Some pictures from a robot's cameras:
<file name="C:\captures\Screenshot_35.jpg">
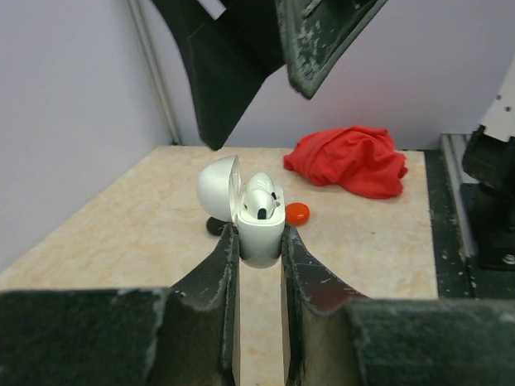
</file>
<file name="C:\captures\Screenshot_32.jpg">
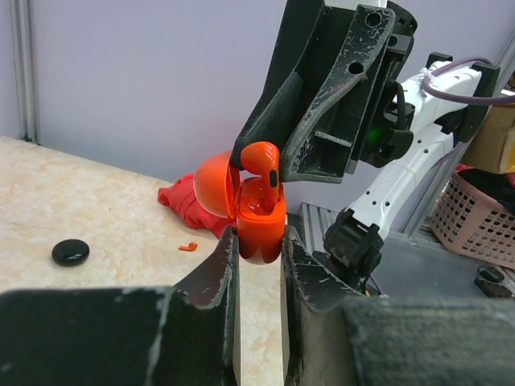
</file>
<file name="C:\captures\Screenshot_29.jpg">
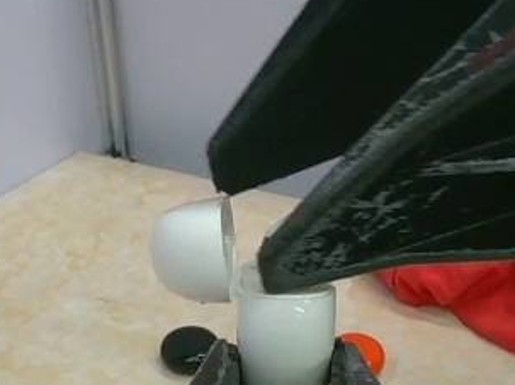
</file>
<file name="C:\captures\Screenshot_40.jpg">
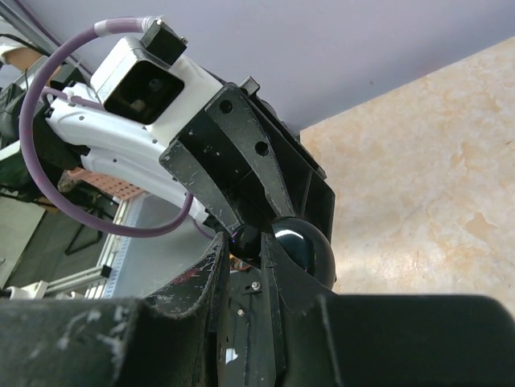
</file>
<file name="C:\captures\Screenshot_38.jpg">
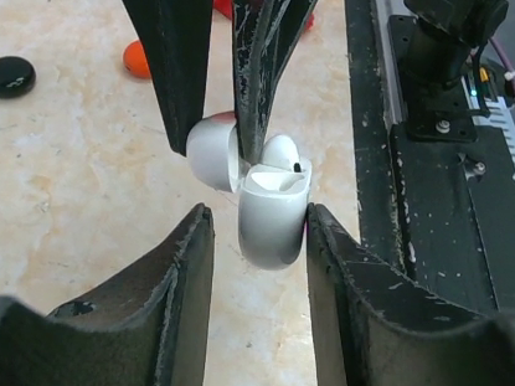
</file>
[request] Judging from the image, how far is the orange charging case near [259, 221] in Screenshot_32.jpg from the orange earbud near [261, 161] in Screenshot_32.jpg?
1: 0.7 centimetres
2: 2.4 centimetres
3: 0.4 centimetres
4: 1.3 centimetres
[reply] 2
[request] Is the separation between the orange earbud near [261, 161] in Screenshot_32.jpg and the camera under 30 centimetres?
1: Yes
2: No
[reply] 1
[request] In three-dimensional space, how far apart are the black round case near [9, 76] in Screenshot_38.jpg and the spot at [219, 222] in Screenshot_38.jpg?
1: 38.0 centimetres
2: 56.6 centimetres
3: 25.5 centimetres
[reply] 3
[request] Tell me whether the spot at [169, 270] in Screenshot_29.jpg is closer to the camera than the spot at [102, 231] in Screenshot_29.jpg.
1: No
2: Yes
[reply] 2
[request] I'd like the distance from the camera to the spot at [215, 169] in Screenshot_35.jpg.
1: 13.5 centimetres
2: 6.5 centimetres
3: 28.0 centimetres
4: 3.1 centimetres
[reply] 1
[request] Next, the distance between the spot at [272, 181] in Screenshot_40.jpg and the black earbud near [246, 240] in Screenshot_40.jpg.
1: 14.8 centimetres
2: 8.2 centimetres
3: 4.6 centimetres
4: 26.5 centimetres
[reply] 3
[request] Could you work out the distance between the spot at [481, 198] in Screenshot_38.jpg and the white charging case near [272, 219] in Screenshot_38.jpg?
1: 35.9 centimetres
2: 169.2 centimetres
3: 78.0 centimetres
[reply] 1
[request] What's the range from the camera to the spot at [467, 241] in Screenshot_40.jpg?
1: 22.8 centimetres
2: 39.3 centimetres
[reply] 2
